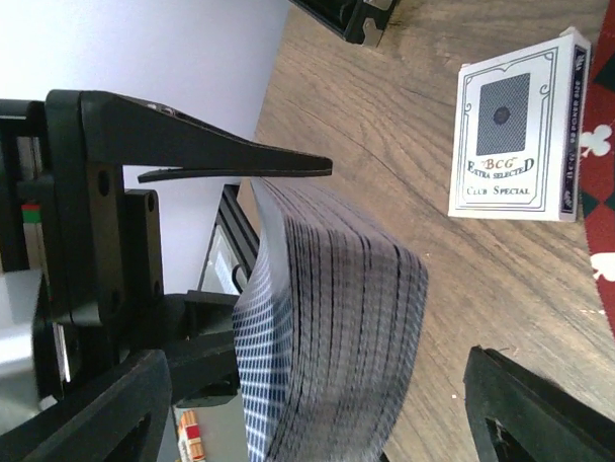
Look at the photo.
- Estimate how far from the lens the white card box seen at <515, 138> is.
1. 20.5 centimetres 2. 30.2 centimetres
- 1
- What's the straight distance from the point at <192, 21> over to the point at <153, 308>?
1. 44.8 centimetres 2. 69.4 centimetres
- 1
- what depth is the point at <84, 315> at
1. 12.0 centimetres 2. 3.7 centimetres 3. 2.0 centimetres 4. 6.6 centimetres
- 1
